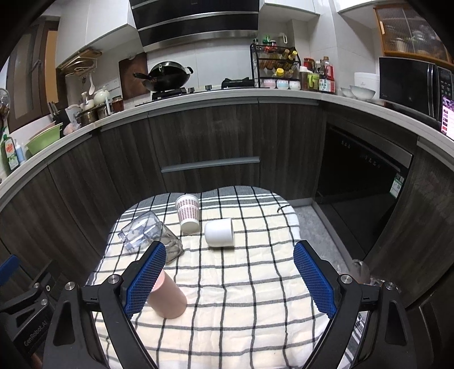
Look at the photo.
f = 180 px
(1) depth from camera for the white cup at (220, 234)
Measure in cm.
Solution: Around 39.3 centimetres.
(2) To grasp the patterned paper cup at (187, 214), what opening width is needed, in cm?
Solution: Looks like 6.0 centimetres.
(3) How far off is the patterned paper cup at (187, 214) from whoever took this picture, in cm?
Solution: Somewhere near 45.7 centimetres.
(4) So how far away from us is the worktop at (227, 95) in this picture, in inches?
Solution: Its depth is about 30.3 inches.
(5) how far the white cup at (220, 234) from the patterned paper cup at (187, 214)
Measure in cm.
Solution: My estimate is 11.7 centimetres.
